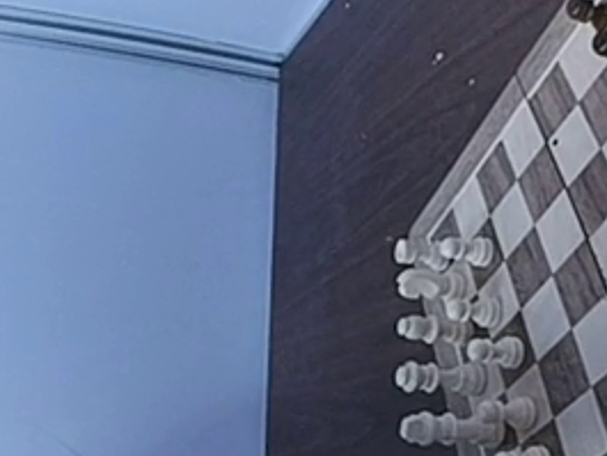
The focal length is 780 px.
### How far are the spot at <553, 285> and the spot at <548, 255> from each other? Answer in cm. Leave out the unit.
1.5

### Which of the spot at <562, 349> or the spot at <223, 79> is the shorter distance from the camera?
spot at <562, 349>

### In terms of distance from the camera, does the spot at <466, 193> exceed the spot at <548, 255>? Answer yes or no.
yes

